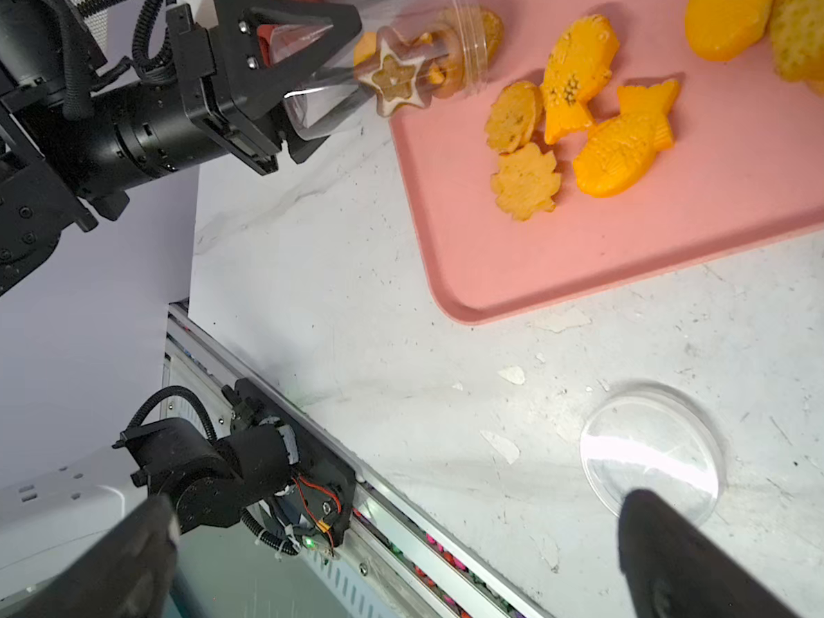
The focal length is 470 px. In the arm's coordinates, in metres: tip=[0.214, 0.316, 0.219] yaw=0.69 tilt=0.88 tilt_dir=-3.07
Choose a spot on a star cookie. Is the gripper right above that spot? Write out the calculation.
Star cookie: at (394, 78)
Spot straight below the gripper: (676, 359)
Error right in the picture ≈ -0.124 m
Error up in the picture ≈ 0.144 m
Picture right, in the arm's axes = (cos(yaw), sin(yaw)) = (cos(0.69), sin(0.69)) = (0.771, 0.637)
Picture up, in the arm's axes = (-sin(yaw), cos(yaw)) = (-0.637, 0.771)
Move = error right × picture right + error up × picture up = -0.124 × (0.771, 0.637) + 0.144 × (-0.637, 0.771) = (-0.187, 0.032) m
Goal = tip + move = (0.214, 0.316) + (-0.187, 0.032) = (0.027, 0.348) m
Length of the move = √((-0.187)² + 0.032²) = 0.190 m
Lined up (within 0.02 m)? 0.190 ≥ 0.02, so no
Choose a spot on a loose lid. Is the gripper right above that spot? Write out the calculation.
Loose lid: at (649, 452)
Spot straight below the gripper: (676, 359)
Error right in the picture ≈ -0.012 m
Error up in the picture ≈ -0.048 m
Picture right, in the arm's axes = (cos(yaw), sin(yaw)) = (cos(0.69), sin(0.69)) = (0.771, 0.637)
Picture up, in the arm's axes = (-sin(yaw), cos(yaw)) = (-0.637, 0.771)
Move = error right × picture right + error up × picture up = -0.012 × (0.771, 0.637) + (-0.048) × (-0.637, 0.771) = (0.021, -0.045) m
Goal = tip + move = (0.214, 0.316) + (0.021, -0.045) = (0.235, 0.271) m
Length of the move = √(0.021² + (-0.045)²) = 0.050 m
Lined up (within 0.02 m)? 0.050 ≥ 0.02, so no
